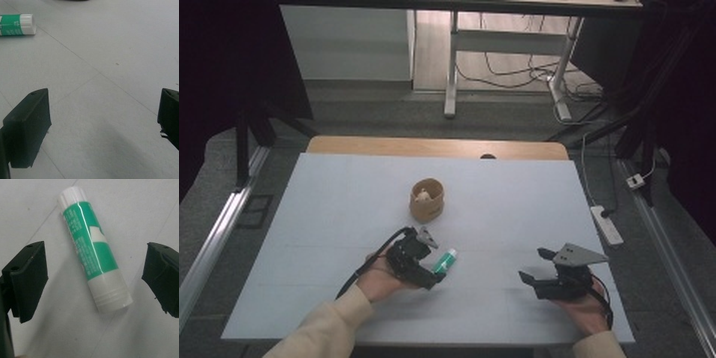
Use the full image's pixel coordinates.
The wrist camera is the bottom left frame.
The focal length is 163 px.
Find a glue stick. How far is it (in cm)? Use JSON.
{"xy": [94, 249], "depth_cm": 11.1}
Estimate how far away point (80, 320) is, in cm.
12.5
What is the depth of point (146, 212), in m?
0.15
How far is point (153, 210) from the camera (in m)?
0.15
